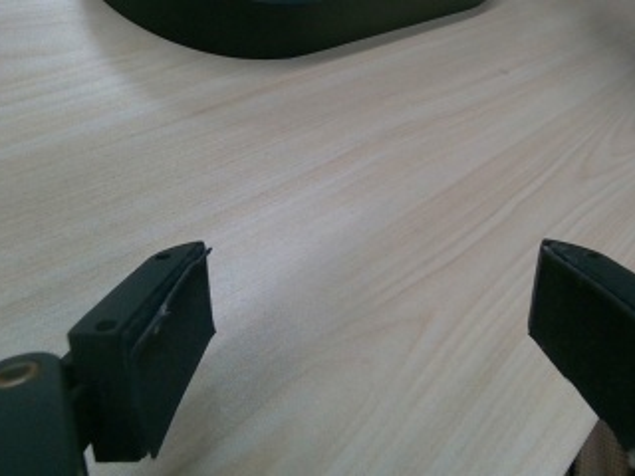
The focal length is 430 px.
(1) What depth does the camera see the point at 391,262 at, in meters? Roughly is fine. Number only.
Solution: 0.17
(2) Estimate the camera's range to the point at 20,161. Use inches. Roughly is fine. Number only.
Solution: 6
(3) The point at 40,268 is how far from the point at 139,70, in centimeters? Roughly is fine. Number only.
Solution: 9
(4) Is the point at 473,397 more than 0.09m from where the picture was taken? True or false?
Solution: true
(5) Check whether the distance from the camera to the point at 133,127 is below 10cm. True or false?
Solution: false
